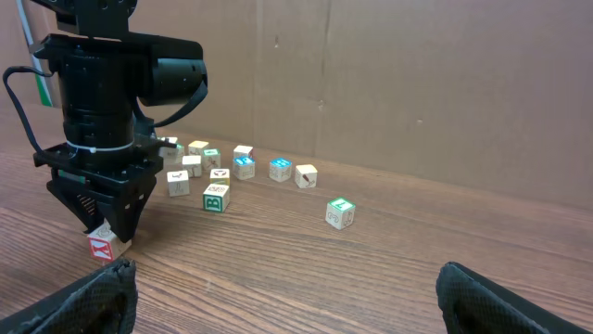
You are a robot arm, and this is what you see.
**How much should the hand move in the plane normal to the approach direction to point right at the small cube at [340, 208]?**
2.5 inches right, then 6.1 inches down

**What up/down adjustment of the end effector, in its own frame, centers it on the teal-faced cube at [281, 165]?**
5.9 inches down

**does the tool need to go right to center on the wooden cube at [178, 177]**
No

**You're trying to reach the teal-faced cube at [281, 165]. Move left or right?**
Left

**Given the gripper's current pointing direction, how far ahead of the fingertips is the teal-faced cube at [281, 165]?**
16.3 inches

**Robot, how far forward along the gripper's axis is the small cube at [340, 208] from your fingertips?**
11.2 inches

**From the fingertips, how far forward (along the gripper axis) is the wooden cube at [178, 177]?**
13.7 inches

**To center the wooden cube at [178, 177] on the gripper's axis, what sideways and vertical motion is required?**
7.2 inches left, then 5.6 inches down

